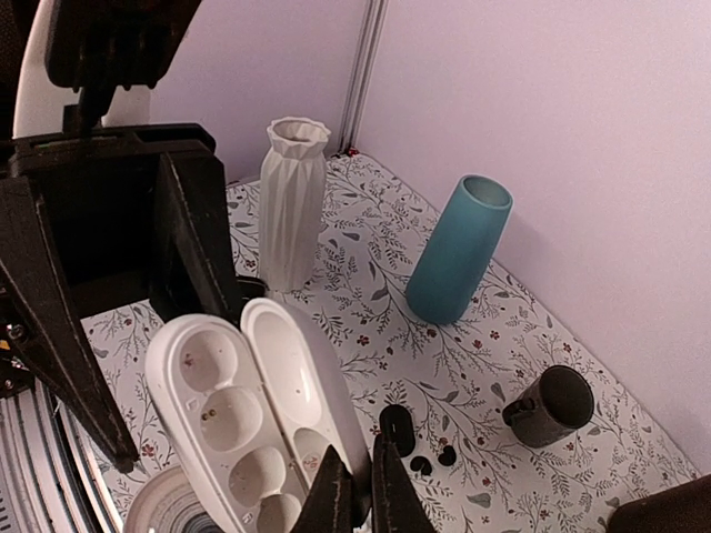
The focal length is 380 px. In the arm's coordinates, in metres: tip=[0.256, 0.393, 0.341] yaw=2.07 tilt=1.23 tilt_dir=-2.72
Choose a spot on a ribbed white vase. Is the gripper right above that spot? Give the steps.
Ribbed white vase: at (292, 185)
Going straight down, the gripper lands at: (362, 458)
Gap right in the picture ≈ -0.044 m
Gap up in the picture ≈ 0.325 m
Picture right, in the arm's axes = (cos(yaw), sin(yaw)) = (cos(2.07), sin(2.07)) = (-0.479, 0.878)
Picture up, in the arm's axes = (-sin(yaw), cos(yaw)) = (-0.878, -0.479)
Move = gap right * picture right + gap up * picture up = -0.044 * (-0.479, 0.878) + 0.325 * (-0.878, -0.479) = (-0.264, -0.194) m
Target = tip + move = (0.256, 0.393) + (-0.264, -0.194) = (-0.008, 0.199) m
Length of the move = sqrt((-0.264)^2 + (-0.194)^2) = 0.328 m
Lined up (within 0.02 m)? 0.328 >= 0.02, so no
